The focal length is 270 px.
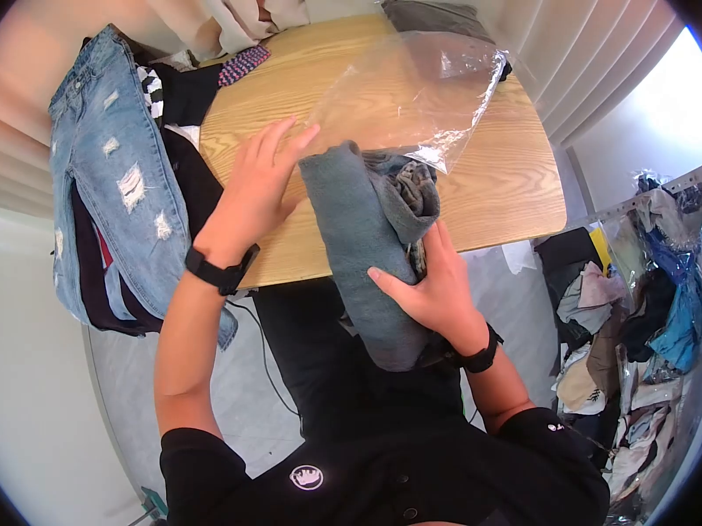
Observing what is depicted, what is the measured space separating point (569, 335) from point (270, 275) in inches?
46.91

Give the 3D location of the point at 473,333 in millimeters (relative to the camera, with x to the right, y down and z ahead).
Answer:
(139, 81, 278)

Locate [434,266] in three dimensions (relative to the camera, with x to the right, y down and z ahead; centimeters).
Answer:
(8.8, 0.4, 27.5)

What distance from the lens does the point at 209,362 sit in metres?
0.29

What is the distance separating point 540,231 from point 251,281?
0.48 m

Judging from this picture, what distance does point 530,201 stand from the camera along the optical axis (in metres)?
0.37

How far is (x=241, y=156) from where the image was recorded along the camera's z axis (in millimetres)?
278

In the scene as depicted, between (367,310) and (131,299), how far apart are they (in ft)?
1.59

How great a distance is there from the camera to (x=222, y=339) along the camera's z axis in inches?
20.04

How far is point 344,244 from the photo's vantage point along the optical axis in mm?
272

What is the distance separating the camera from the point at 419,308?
0.912 feet

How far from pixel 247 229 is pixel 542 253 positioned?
46.44 inches

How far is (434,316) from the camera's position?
27.5 centimetres

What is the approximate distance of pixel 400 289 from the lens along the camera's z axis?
0.28 metres

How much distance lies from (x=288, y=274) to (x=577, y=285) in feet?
3.75

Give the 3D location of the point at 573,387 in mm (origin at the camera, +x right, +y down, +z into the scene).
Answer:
(946, 538, 751)

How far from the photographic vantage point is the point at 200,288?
25.1 cm
